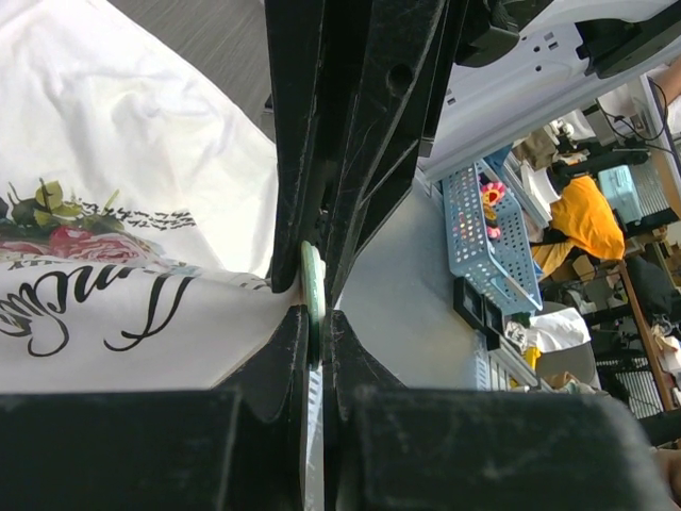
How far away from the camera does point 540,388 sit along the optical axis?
37.03 inches

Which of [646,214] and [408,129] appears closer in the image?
[408,129]

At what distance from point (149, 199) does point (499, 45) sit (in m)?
0.309

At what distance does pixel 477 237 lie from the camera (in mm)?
835

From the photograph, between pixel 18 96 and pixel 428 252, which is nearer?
pixel 18 96

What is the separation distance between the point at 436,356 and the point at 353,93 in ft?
1.956

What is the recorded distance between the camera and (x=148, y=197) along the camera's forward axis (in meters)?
0.411

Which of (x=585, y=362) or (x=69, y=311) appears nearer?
(x=69, y=311)

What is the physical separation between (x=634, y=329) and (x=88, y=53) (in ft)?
11.214

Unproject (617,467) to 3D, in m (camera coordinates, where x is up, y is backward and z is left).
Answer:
(-0.014, -0.031, -0.018)

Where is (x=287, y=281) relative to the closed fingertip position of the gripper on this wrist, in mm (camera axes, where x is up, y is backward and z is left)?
(10, -13, 9)

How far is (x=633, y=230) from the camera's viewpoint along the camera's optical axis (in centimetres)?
404.6

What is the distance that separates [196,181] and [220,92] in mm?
148

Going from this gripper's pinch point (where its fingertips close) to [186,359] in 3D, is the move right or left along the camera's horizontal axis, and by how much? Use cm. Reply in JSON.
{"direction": "left", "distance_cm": 4.9}

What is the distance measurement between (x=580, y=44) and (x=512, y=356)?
571mm

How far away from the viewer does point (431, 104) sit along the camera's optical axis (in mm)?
191

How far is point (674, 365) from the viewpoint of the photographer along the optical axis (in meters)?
2.482

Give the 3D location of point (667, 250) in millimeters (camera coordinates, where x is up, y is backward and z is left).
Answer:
(43, -4231, -2946)

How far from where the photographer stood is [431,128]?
200 millimetres

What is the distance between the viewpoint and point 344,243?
156 mm

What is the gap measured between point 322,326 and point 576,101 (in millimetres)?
772

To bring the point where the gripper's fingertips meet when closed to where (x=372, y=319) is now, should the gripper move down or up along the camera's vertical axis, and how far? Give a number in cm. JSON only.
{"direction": "down", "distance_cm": 6.7}

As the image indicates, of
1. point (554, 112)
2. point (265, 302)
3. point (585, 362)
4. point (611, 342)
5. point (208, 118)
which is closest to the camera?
point (265, 302)

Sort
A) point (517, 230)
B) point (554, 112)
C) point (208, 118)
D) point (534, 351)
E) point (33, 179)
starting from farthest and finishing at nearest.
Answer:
point (534, 351) > point (517, 230) > point (554, 112) > point (208, 118) > point (33, 179)

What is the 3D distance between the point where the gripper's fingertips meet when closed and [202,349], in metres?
0.051

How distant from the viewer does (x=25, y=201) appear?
32.9 centimetres

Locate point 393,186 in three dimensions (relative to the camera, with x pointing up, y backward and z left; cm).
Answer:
(3.0, -20.0, -2.2)
